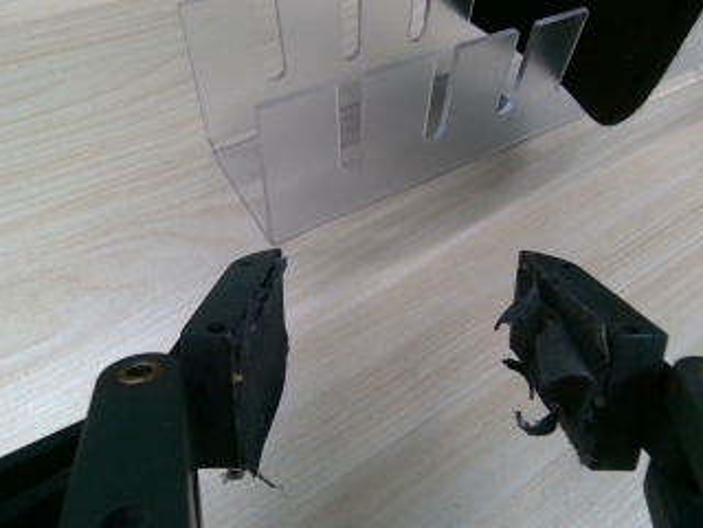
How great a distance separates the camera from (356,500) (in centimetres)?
14.6

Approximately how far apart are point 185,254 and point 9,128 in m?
0.120

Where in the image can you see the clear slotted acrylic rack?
[376, 133]

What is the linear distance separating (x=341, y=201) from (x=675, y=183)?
17.2 centimetres

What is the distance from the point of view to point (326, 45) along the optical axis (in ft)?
0.693

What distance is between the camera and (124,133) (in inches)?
9.16

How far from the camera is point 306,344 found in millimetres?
175

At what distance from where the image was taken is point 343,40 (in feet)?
0.730

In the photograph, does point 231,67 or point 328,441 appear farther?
point 231,67

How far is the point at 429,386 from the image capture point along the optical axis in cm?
16.8

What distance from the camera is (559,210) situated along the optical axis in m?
0.220

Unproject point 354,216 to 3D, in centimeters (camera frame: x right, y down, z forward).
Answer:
(0.1, -2.1, 21.0)

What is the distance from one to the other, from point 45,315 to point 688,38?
0.346 meters

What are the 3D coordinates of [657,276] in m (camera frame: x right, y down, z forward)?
(0.132, 0.005, 0.202)

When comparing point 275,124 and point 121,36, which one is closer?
point 275,124

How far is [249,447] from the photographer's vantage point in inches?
3.07

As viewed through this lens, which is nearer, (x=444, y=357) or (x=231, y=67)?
(x=444, y=357)
